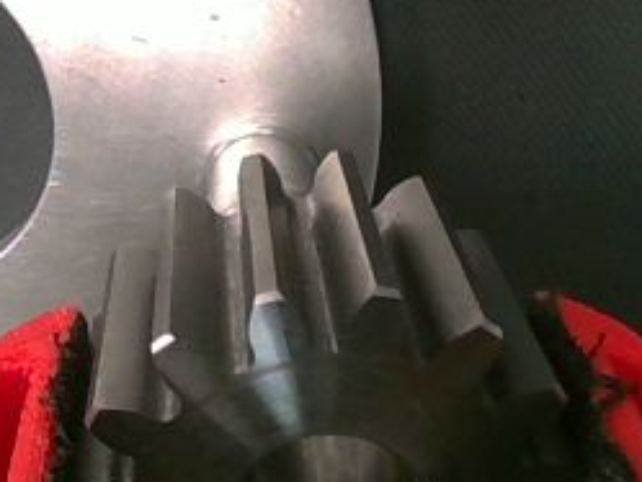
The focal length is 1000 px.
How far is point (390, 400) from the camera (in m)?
0.076
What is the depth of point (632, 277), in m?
0.144
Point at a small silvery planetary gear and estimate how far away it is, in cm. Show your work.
Location: (326, 400)
Edges: (90, 402), (561, 439)
Span in the image = √((561 - 90)² + (439 - 402)²) = 472 px
True span ≈ 3.8 cm
Distance = focal length × true span / span in the image = 1000 × 3.8 / 472 = 8.1 cm
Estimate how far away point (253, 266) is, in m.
0.081
